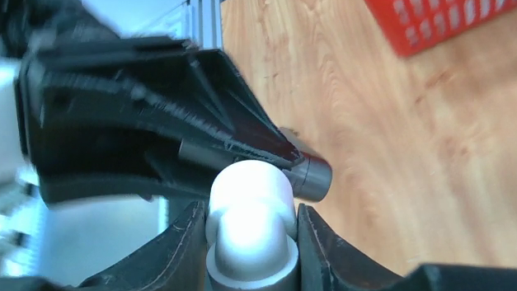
Is the white plastic elbow fitting @ <250, 226> left or right of the gripper, and by how much, in centimeters? 0.5 centimeters to the right
